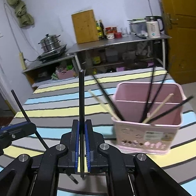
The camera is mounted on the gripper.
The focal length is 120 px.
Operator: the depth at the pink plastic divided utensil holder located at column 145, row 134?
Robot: 0.2 m
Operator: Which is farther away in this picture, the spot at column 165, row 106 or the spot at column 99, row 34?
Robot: the spot at column 99, row 34
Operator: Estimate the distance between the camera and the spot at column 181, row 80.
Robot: 1.4 m
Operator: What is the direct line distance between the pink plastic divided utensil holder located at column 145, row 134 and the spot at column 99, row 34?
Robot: 1.5 m
